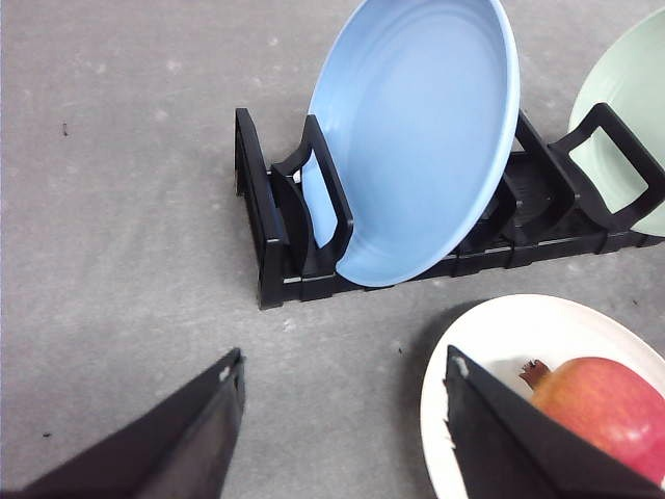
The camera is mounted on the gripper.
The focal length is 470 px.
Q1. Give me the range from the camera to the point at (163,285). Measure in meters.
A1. 0.334 m

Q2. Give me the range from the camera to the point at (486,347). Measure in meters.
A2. 0.342 m

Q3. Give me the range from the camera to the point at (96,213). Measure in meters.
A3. 0.358 m

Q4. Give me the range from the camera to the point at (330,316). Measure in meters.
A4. 0.345 m

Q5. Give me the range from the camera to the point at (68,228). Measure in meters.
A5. 0.346 m

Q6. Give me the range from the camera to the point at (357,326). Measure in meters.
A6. 0.345 m

